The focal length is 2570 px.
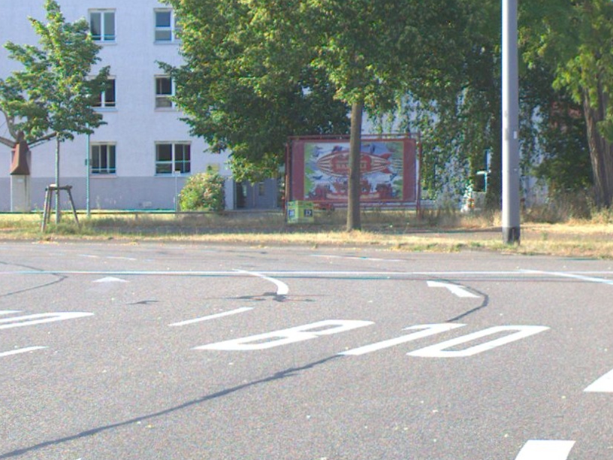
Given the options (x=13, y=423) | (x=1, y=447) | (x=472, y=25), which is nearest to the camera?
(x=1, y=447)

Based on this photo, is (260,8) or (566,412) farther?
(260,8)

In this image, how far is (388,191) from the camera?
68.6 m

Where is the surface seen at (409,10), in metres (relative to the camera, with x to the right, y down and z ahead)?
(2.17, -4.60, 54.37)

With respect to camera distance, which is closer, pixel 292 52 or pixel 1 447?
pixel 1 447

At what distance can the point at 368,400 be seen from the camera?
52.5 ft

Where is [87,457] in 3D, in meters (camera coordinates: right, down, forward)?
(-1.11, 1.14, 13.05)

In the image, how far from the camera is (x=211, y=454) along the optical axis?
43.0 ft

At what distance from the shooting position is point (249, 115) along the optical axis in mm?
70331

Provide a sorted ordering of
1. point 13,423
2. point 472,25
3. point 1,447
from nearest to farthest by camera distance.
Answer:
point 1,447 < point 13,423 < point 472,25

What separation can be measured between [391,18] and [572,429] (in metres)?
40.9

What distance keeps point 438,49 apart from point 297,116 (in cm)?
1574

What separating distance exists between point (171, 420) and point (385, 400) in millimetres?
1736

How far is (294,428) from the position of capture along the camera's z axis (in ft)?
47.3

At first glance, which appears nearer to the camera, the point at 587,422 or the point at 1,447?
the point at 1,447

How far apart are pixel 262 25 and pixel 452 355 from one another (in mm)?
38684

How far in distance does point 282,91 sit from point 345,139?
214cm

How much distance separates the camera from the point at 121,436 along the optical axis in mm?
13889

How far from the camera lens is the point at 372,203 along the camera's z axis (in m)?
57.0

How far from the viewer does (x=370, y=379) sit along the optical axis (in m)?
17.6

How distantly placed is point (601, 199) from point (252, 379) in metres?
48.6

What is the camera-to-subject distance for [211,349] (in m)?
20.1

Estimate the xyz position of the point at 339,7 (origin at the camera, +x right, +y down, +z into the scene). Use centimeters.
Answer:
(69, -459, 5362)
